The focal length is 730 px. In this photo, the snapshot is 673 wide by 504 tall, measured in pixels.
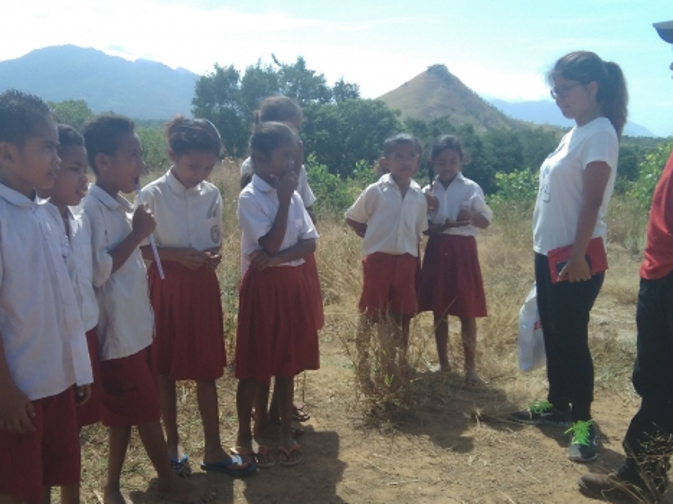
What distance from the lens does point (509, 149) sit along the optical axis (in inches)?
1052

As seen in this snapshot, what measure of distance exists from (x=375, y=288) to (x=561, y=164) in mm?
1284

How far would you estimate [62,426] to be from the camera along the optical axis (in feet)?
7.41

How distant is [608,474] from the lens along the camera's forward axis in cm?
329

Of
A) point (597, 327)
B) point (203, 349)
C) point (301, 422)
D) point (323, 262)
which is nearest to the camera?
point (203, 349)

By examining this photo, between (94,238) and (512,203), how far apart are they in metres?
9.75

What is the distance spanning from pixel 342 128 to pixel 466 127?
9805 millimetres

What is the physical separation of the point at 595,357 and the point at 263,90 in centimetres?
2432

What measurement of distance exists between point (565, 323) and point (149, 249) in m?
2.08

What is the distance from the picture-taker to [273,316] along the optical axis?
334cm

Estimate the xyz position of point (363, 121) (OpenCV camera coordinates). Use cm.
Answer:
(68, -340, 1965)

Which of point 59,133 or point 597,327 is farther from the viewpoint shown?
point 597,327

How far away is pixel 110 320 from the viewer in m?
2.70

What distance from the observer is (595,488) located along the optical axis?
323 centimetres

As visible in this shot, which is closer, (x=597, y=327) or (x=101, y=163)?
(x=101, y=163)

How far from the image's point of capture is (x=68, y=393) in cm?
229

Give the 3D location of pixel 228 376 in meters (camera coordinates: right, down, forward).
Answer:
(-0.68, 0.78, 4.53)

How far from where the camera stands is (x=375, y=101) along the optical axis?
70.4 feet

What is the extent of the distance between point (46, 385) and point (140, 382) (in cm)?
60

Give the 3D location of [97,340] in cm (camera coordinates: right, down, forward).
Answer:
(-91, 34, 270)

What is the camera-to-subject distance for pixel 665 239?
289cm

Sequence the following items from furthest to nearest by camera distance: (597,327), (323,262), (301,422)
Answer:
1. (323,262)
2. (597,327)
3. (301,422)

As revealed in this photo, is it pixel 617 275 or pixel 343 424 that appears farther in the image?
pixel 617 275
